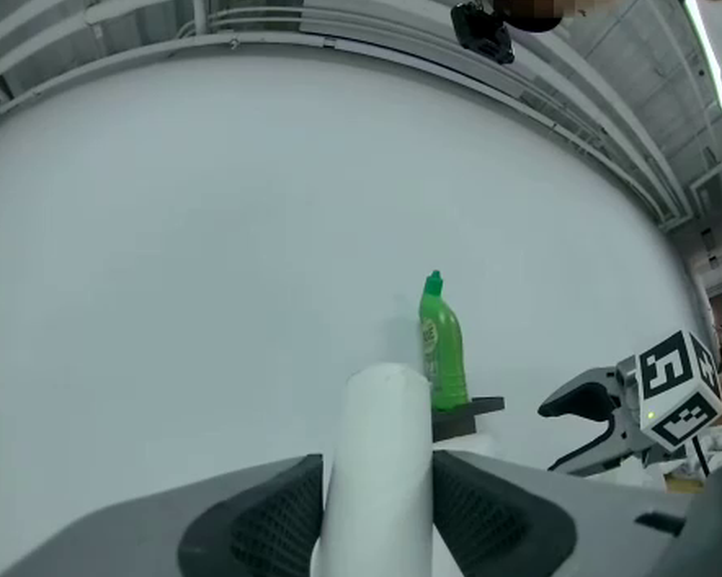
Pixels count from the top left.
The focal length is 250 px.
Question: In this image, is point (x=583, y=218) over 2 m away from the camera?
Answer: No

